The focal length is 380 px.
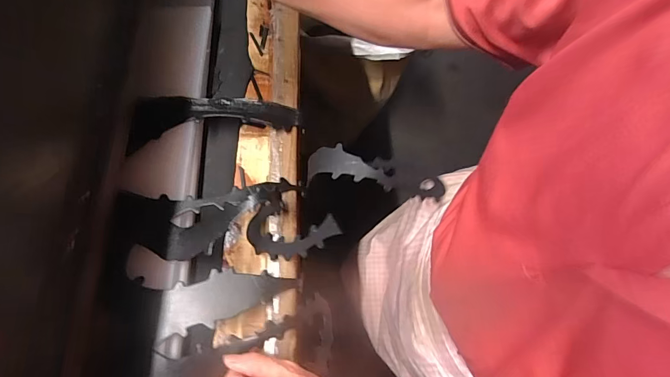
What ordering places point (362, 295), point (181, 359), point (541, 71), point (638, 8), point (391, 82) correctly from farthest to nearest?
1. point (391, 82)
2. point (362, 295)
3. point (181, 359)
4. point (541, 71)
5. point (638, 8)

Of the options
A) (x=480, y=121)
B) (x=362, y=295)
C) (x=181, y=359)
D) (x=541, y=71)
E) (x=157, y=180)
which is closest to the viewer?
(x=541, y=71)

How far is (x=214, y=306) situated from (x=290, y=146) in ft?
0.683

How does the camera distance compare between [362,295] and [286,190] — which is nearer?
[286,190]

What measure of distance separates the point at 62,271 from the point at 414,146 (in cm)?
125.8

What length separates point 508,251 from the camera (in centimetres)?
28.7

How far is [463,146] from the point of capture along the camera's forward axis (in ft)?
4.928

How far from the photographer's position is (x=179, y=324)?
0.376 m

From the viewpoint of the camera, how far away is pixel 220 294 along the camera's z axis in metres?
0.392

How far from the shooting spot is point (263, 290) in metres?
0.400

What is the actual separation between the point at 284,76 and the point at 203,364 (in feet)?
1.197

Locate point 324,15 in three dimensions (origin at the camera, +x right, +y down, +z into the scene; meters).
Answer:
(-0.011, -0.184, 0.408)

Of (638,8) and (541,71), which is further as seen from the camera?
(541,71)

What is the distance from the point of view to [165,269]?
15.50 inches

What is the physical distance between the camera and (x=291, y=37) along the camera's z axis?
0.548m

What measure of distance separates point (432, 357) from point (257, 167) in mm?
315

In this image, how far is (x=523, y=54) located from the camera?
1.123 ft

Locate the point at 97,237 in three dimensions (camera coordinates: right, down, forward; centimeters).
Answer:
(-26.8, 5.5, 43.3)

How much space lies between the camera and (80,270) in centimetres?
42.6

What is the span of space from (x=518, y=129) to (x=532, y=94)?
28 millimetres

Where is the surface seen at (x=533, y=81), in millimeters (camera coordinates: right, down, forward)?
(150, -81, 290)

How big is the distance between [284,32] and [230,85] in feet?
0.354

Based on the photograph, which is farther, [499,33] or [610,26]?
[499,33]
